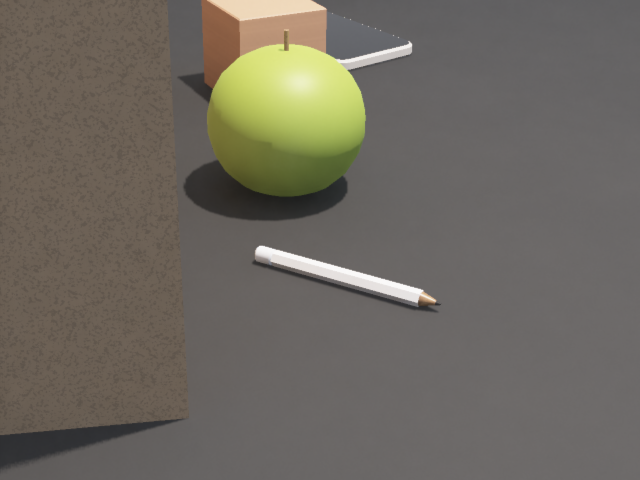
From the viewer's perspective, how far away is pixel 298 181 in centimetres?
50.9

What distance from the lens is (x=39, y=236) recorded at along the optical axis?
13.15 inches

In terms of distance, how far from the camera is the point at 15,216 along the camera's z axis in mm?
329

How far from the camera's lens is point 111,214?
33.5 cm

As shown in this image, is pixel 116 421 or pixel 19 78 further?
pixel 116 421

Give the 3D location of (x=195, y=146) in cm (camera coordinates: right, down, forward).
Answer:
(-7.0, -5.3, 59.4)

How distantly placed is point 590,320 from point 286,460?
154 millimetres

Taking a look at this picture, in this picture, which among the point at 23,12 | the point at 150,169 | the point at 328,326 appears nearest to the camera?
the point at 23,12

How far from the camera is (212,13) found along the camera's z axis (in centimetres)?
64.9

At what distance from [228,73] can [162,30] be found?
20.5cm

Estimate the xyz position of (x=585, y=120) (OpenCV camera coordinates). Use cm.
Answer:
(16.1, -7.3, 63.9)

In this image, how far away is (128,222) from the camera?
337mm

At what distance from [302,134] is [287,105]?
15 millimetres

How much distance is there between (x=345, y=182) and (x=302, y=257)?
0.319ft

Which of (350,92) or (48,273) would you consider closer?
(48,273)

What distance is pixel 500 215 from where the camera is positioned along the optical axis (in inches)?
20.62

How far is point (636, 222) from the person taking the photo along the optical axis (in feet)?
1.704
